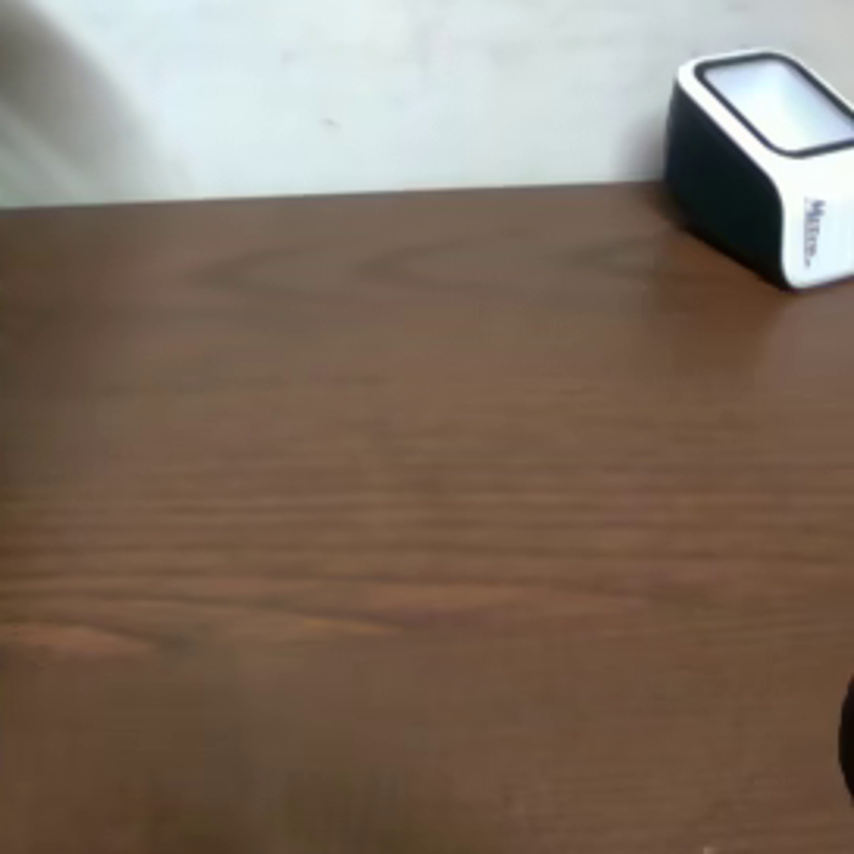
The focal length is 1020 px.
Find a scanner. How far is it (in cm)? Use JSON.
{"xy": [789, 167], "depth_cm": 49.2}
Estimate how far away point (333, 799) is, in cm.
27.0
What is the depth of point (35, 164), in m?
0.598
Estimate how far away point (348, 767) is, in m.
0.278
